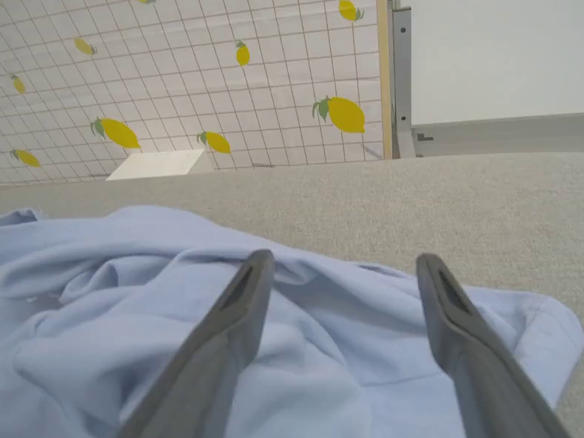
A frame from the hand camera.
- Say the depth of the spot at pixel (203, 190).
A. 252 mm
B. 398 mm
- B. 398 mm
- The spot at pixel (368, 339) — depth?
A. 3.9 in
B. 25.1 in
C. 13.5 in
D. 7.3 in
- D. 7.3 in
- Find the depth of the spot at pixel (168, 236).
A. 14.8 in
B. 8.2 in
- B. 8.2 in
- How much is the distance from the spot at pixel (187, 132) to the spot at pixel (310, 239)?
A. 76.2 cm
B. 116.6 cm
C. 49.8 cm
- A. 76.2 cm
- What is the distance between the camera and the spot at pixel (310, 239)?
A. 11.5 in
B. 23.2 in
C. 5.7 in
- A. 11.5 in
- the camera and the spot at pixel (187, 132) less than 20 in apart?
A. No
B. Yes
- A. No
